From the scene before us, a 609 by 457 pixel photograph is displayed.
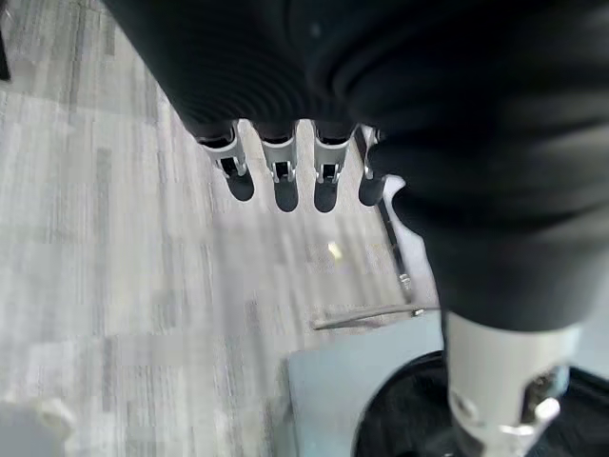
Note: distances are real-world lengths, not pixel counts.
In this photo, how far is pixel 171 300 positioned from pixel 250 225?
0.27 metres

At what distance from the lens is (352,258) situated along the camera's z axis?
928 millimetres

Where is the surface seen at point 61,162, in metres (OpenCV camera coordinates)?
(-0.496, -0.165, 0.591)

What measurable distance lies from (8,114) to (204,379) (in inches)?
25.23

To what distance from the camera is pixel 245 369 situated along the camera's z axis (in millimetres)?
618

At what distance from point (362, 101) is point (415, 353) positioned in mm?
371

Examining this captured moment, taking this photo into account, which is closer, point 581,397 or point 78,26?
point 581,397

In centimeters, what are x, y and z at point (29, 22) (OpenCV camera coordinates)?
(-65.3, -51.9, 67.2)

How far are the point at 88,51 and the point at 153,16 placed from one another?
96.2 centimetres

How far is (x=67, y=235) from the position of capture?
543 millimetres

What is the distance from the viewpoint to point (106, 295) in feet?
1.76

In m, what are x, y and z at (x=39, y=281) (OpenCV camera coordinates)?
(-0.453, 0.060, 0.495)

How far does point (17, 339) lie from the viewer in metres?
0.45

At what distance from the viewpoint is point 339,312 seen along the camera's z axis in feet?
2.66

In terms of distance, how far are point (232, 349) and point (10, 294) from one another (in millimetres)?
374

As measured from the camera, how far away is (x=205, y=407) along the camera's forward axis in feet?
1.81

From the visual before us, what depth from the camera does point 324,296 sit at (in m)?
0.81

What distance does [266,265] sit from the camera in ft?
2.47

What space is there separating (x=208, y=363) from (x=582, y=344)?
1.851 ft

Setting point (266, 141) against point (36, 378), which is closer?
point (266, 141)

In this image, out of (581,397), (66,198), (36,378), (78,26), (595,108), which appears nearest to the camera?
(595,108)

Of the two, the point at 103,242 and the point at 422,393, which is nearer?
the point at 422,393

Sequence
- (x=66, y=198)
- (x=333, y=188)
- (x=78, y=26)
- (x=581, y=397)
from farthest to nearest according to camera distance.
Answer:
(x=78, y=26), (x=66, y=198), (x=581, y=397), (x=333, y=188)
